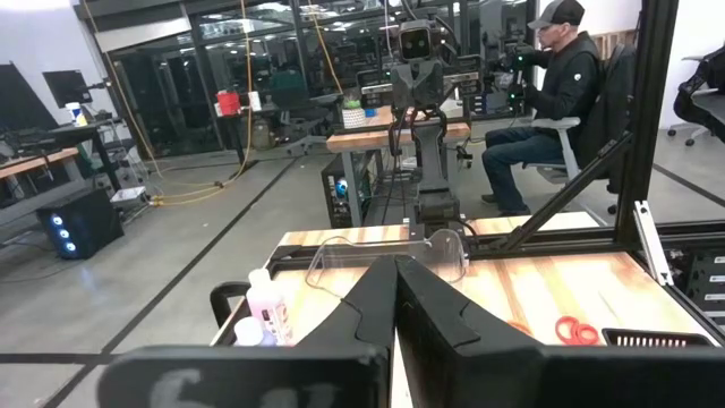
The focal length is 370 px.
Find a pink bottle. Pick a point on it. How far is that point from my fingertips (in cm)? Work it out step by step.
Where the fingertips would meet: pixel (399, 271), depth ≈ 11.0 cm
Pink bottle: pixel (265, 298), depth ≈ 50.8 cm
Forward = object depth − fingertip depth = 50.8 − 11.0 = 39.8 cm
Right of the fingertips ≈ -14.8 cm
Down from the fingertips ≈ 10.7 cm
Total distance = √(forward² + right² + down²) = √(39.8² + (-14.8)² + 10.7²) = 43.8 cm
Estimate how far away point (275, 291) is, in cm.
52.2
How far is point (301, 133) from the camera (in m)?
4.912
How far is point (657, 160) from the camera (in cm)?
314.5
